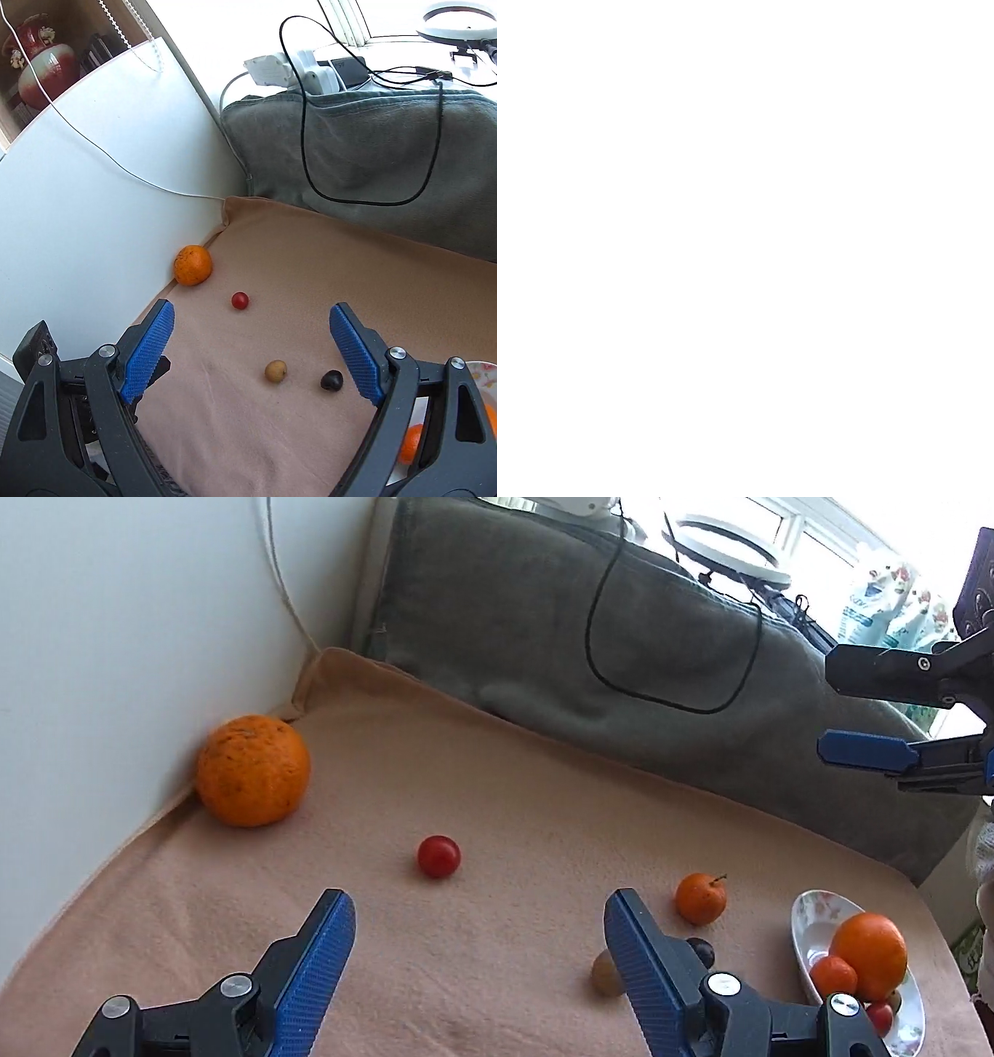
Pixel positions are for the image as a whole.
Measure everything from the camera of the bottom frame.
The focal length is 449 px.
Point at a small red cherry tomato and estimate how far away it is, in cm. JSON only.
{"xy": [440, 856], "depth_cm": 25.0}
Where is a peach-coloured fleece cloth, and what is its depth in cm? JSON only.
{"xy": [415, 1022], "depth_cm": 17.6}
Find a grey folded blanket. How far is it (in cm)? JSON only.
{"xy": [561, 607], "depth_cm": 35.2}
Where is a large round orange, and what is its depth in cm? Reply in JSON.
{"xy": [254, 770], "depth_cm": 22.2}
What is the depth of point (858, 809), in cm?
38.4
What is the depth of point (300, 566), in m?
0.276
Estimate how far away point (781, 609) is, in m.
0.439
